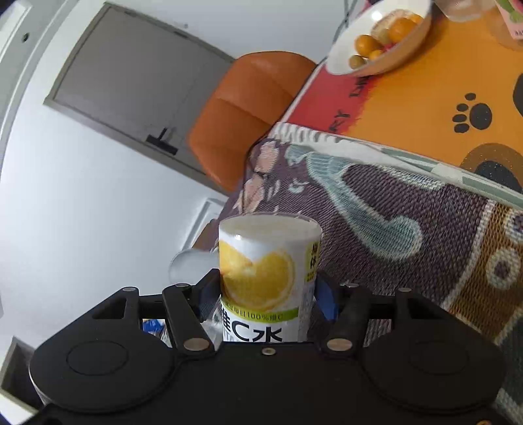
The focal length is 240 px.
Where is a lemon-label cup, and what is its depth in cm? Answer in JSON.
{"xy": [269, 254], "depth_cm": 9.9}
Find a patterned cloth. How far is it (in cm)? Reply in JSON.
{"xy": [395, 226], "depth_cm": 14.9}
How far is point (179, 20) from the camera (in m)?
1.038
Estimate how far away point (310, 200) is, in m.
0.251
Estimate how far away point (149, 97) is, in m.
1.289
